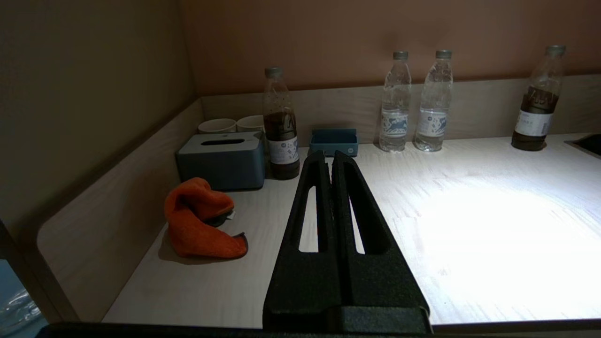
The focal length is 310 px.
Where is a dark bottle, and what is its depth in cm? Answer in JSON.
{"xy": [541, 96], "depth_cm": 66.3}
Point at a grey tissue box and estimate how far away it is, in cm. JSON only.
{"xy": [219, 157], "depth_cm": 58.7}
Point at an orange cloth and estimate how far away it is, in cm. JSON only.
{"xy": [195, 203], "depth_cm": 48.9}
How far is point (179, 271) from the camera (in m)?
0.437
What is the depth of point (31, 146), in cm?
29.9
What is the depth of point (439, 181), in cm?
61.7
